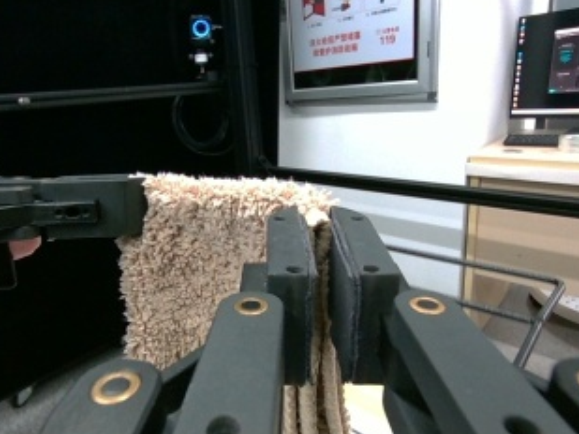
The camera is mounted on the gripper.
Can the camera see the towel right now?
yes

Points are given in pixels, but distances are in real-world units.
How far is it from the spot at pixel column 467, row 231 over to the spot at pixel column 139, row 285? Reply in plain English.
The estimated distance from the spot at pixel column 139, row 285 to the spot at pixel column 467, row 231 is 1.37 m.

